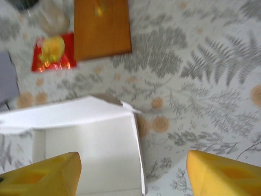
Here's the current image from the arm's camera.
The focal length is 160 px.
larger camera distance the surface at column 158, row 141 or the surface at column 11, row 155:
the surface at column 11, row 155
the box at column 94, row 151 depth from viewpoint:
29.8 centimeters
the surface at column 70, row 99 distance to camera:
33.0 centimeters
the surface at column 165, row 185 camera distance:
26.3 centimeters
